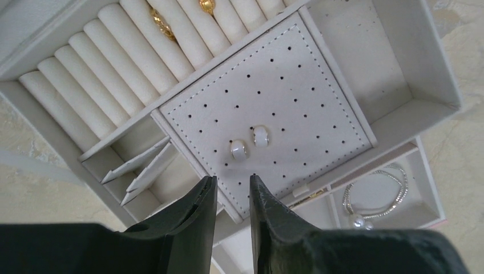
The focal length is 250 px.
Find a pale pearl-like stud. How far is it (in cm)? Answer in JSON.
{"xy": [261, 132], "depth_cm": 15.3}
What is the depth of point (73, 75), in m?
0.154
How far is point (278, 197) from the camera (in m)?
0.171
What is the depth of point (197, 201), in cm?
9.8
